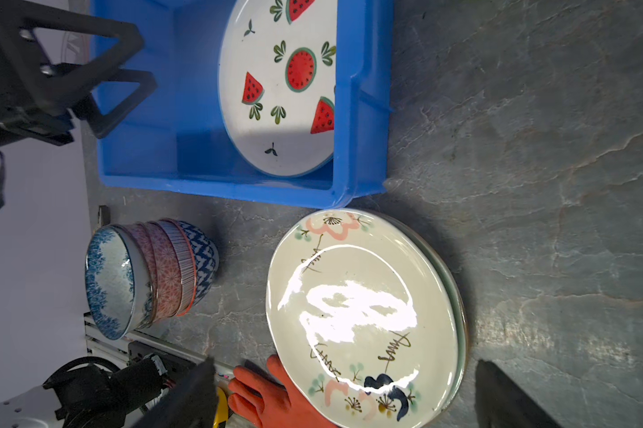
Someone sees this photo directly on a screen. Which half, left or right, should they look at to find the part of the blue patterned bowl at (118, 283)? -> Left.
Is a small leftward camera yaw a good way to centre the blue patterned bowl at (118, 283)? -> Yes.
